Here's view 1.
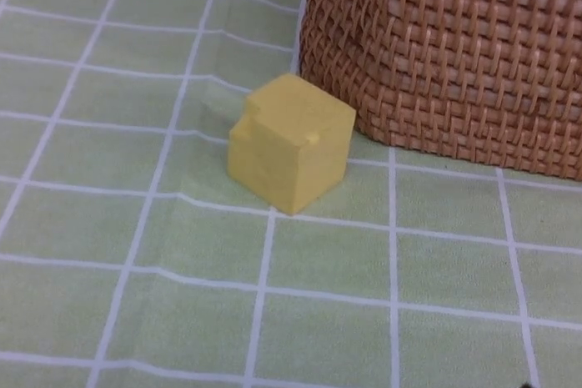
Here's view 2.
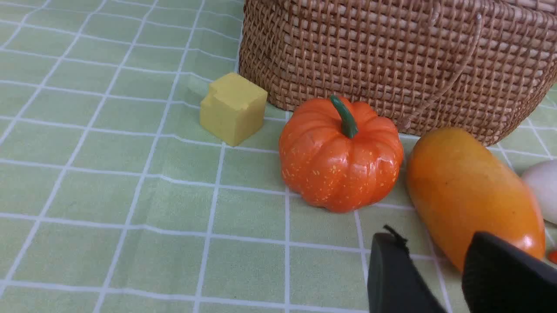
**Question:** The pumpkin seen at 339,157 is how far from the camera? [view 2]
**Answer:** Roughly 23.1 cm from the viewpoint.

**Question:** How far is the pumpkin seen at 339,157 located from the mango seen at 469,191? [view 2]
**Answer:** I'd say 7.8 cm.

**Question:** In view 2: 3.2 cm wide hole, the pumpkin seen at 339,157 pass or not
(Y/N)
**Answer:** N.

